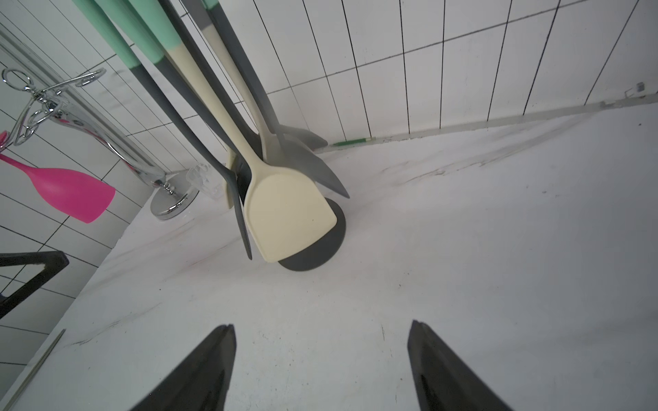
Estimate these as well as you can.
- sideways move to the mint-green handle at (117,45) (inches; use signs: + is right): -5.6
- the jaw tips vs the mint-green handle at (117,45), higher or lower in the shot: lower
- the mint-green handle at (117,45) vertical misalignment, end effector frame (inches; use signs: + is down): -4.3
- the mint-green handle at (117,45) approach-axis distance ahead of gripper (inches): 5.0
